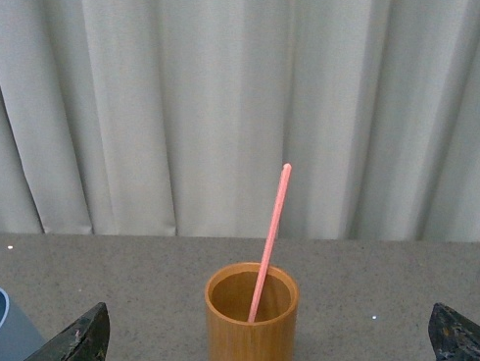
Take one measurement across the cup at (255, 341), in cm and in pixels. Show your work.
Real span ~ 7.5 cm
Opposite edges: (208, 341), (293, 341)
Span in pixels = 293 - 208 = 85 px
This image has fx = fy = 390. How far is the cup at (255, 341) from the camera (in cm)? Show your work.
Depth = focal length * real span / span in pixels = 390 * 7.5 / 85 = 34.4 cm
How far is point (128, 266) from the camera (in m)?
0.58
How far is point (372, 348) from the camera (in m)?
0.45
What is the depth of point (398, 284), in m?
0.55
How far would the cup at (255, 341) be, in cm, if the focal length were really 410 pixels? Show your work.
Depth = focal length * real span / span in pixels = 410 * 7.5 / 85 = 36.2 cm
